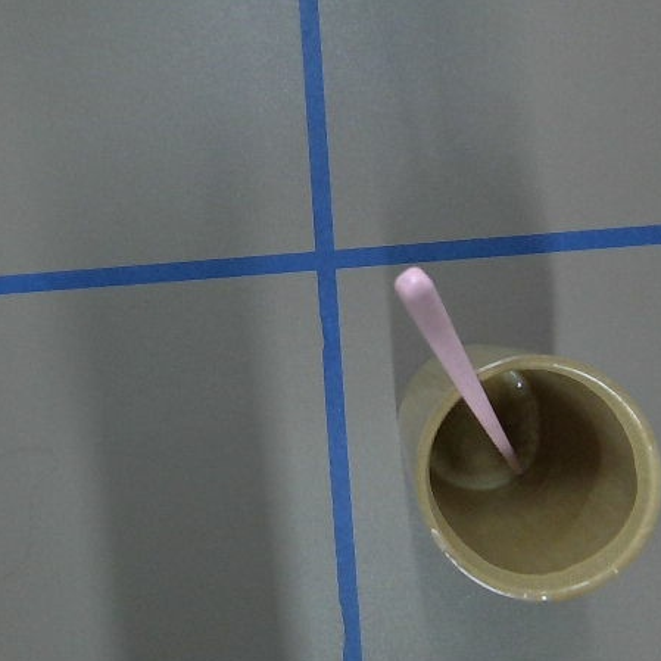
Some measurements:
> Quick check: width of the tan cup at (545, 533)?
7.9 cm
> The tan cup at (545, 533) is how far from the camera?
26.7 cm
